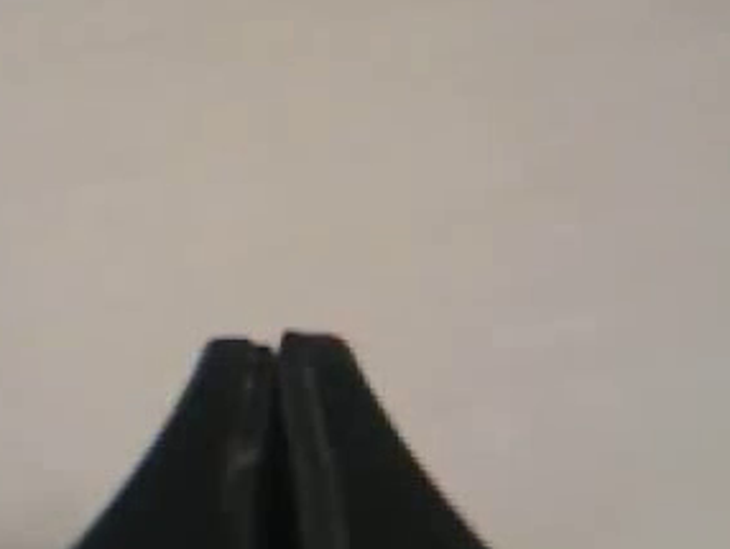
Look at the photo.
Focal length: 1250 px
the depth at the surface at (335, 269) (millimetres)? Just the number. 402
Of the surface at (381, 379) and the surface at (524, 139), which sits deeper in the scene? surface at (524, 139)
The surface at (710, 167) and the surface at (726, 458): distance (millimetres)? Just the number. 127
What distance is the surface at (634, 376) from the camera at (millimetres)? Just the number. 369
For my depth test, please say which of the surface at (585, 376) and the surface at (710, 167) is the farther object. surface at (710, 167)
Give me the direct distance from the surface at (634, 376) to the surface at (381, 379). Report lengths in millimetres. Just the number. 71
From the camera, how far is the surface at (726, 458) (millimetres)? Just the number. 349
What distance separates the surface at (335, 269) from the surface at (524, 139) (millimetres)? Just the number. 96
